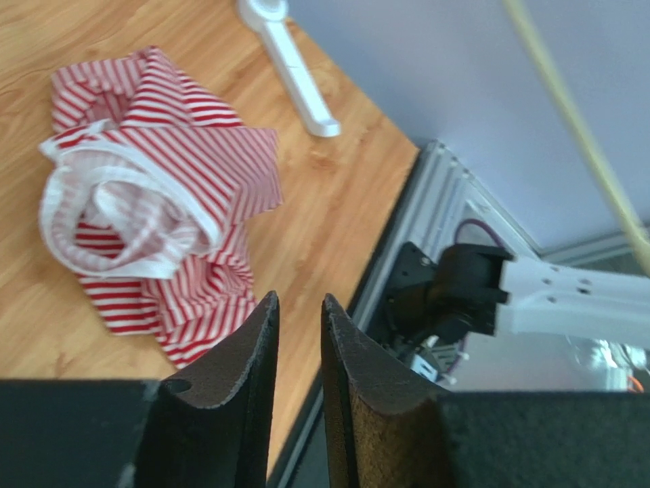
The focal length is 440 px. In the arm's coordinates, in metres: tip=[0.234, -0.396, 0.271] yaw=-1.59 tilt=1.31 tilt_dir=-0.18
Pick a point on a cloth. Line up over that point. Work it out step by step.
Cloth: at (164, 175)
Going straight down, the gripper lands at: (133, 373)
Gap right in the image: about -0.016 m, ignoring height (the point only appears right of the landing spot because of the viewpoint)
Gap up in the image: about 0.136 m
Image right, in the arm's axes = (cos(yaw), sin(yaw)) = (cos(-1.59), sin(-1.59)) = (-0.019, -1.000)
Image up, in the arm's axes = (-sin(yaw), cos(yaw)) = (1.000, -0.019)
Move = gap right * image right + gap up * image up = -0.016 * (-0.019, -1.000) + 0.136 * (1.000, -0.019) = (0.136, 0.013) m
New position = tip + move = (0.234, -0.396) + (0.136, 0.013) = (0.370, -0.383) m
Length of the move = sqrt(0.136^2 + 0.013^2) = 0.137 m
Lined up to begin with (within 0.02 m)? 0.137 >= 0.02, so no
